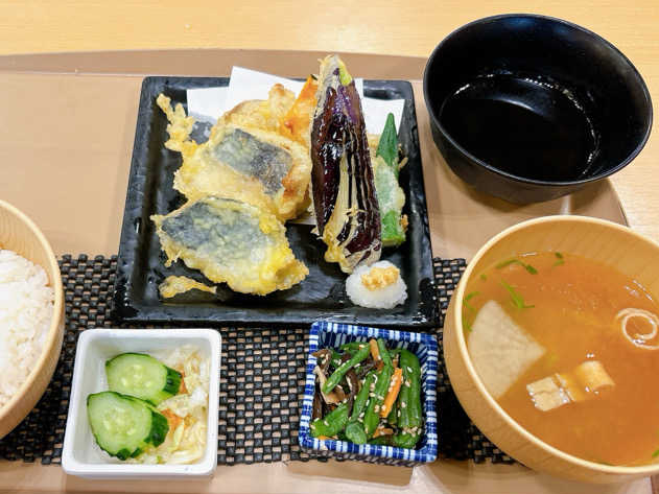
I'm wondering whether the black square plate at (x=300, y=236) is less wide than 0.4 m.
yes
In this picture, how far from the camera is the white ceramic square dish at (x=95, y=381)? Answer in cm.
39.7 cm
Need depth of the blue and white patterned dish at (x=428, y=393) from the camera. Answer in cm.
38.5 cm
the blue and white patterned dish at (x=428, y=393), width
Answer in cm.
8.6 cm
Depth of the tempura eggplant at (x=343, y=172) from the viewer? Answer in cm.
44.7 cm
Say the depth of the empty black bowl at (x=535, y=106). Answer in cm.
48.6 cm
